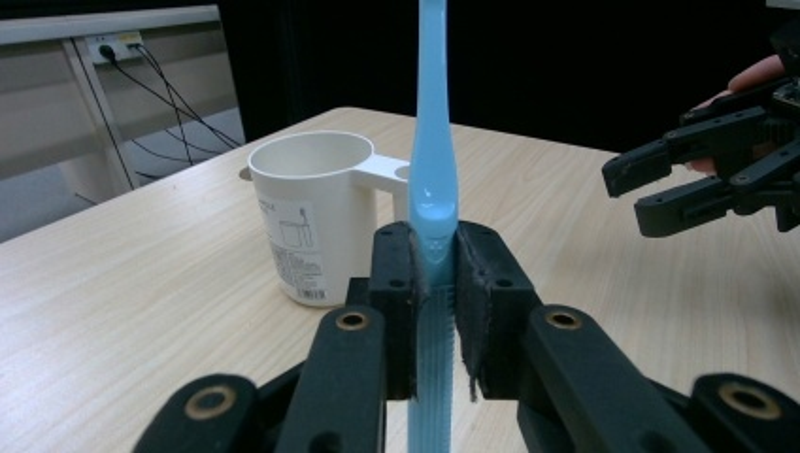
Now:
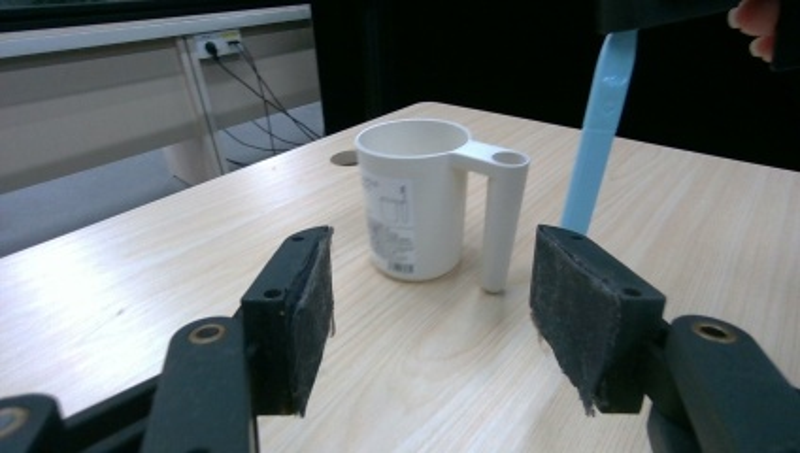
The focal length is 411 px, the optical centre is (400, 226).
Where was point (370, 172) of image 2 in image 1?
[266, 195]
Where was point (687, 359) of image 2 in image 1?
on the gripper
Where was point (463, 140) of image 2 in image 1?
[365, 154]
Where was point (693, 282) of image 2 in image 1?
[602, 281]
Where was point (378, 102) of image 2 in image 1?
[299, 107]
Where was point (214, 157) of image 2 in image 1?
[121, 171]
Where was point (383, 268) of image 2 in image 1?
[294, 296]
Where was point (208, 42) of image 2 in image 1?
[103, 45]
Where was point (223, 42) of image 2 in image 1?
[122, 45]
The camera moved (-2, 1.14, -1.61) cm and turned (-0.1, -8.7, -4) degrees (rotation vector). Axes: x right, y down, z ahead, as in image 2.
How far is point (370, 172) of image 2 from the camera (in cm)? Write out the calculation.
Match in image 1: (266, 195)
Lens distortion: small
Without the rotation = (266, 195) rotated by (0.1, 8.7, 4) degrees = (335, 189)
Shift in x = 335 − 370 = -35 px
Pixels from centre = 335 − 400 = -65 px
Depth = (focal length × move right − pixels from centre × move ahead) / shift = (411 × (-2) − (-65) × (-1.61)) / (-35) = (-822 − 104.65) / (-35) = -926.65 / (-35) = 26.5 cm
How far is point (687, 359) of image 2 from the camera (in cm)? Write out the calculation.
Match in image 1: it moves with the camera, so can't triangulate
Depth by eye ≈ 5.8 cm
